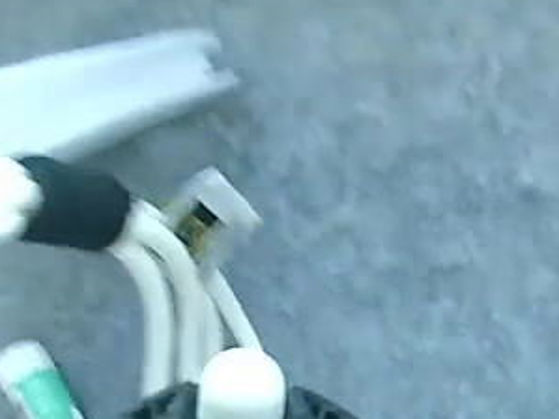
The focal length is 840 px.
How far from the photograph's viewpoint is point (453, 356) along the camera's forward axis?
25.2cm

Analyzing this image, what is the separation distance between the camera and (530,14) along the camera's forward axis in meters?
0.267

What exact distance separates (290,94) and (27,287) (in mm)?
126

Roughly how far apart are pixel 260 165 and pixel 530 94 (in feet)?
0.302

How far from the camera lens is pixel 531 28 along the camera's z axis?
0.265 metres

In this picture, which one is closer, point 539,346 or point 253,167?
point 539,346

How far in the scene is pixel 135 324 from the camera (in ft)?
0.986

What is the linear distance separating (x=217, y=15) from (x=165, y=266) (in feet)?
0.460

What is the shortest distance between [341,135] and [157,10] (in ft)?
0.308

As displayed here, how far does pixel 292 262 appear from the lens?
11.05 inches

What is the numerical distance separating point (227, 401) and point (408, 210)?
165 mm

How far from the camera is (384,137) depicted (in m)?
0.278

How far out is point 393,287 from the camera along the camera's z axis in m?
0.265

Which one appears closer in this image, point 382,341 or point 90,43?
point 382,341

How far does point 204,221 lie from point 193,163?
95mm

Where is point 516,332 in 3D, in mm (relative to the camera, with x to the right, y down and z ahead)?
(70, 36, 247)

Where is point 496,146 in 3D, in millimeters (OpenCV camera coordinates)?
(67, -19, 262)

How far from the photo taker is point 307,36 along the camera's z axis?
29.8 centimetres

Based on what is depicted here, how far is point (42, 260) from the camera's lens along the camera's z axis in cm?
32.3

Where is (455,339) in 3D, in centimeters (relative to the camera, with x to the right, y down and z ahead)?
(5.3, 3.9, 25.3)
